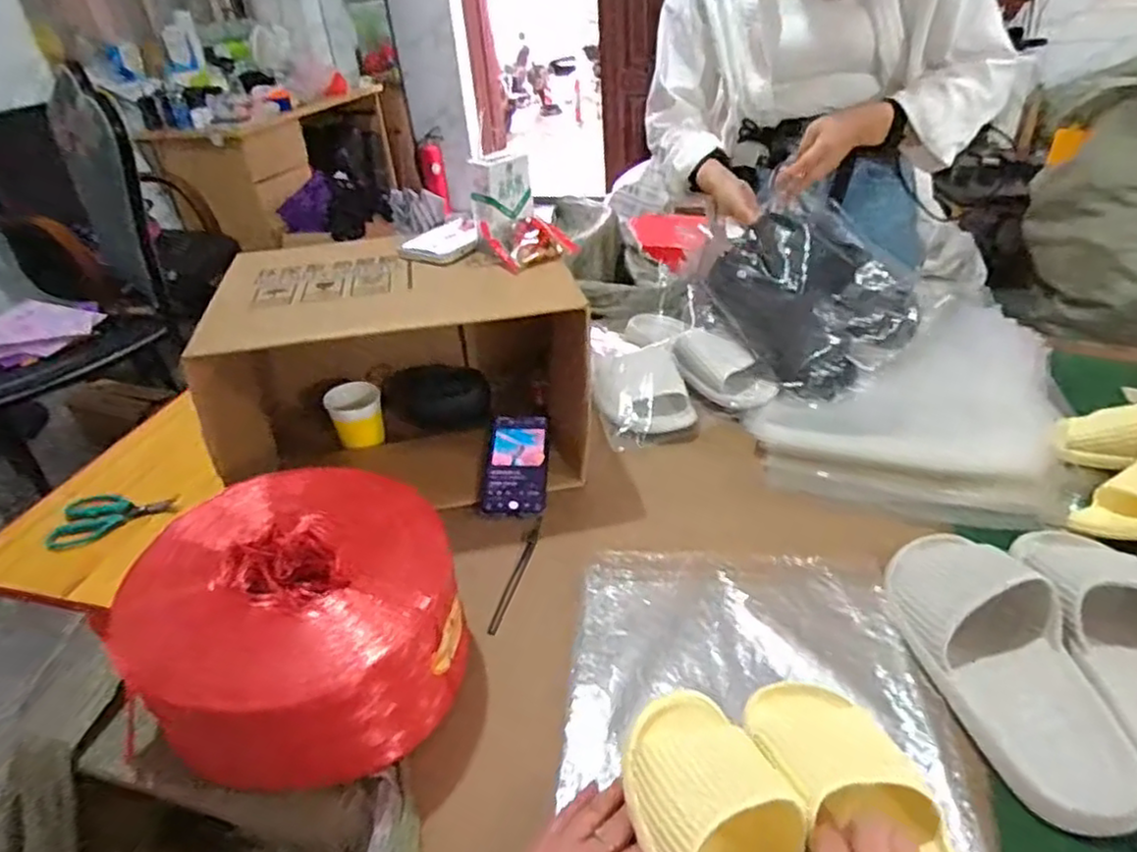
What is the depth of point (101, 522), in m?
0.823
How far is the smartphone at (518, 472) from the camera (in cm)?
84.5
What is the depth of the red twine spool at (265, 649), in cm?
60.8
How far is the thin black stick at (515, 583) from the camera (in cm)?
72.4
